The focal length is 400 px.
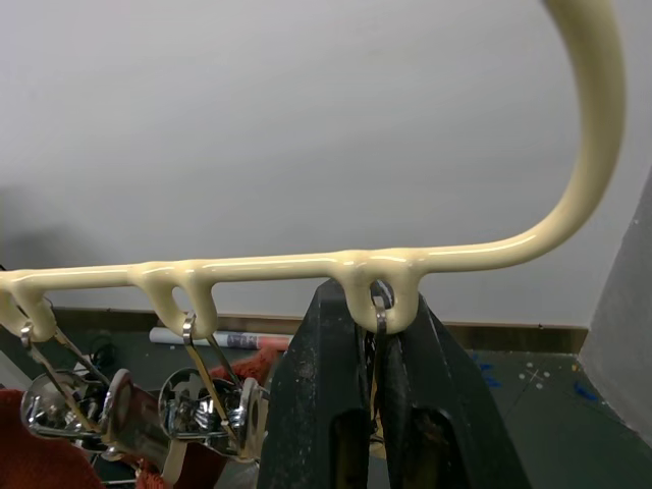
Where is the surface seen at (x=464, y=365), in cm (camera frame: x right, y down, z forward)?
(2.4, 2.1, 6.8)

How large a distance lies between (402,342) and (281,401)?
24 millimetres

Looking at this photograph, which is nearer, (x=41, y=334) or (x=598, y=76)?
(x=598, y=76)

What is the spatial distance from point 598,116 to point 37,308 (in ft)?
0.393

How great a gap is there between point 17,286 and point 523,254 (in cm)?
10.7

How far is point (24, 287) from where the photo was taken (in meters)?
0.089

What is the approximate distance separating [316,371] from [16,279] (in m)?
0.075

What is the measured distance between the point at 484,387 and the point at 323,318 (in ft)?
0.099

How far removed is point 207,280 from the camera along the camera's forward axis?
8.2 cm

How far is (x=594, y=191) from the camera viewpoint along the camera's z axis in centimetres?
6.6

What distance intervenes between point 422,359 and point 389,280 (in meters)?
0.014

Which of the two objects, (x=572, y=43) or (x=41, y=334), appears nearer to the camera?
(x=572, y=43)

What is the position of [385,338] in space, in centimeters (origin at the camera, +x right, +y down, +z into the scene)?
(1.1, 1.8, 7.4)

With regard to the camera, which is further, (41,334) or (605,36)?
(41,334)

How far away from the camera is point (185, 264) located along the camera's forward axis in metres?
0.082

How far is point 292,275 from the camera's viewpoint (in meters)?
0.074

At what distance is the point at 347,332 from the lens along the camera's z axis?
0.234ft

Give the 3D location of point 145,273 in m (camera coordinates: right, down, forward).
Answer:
(-0.038, 0.007, 0.083)

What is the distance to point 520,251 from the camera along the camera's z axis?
0.069 meters

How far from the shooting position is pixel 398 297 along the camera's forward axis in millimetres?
73

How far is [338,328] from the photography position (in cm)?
7.2
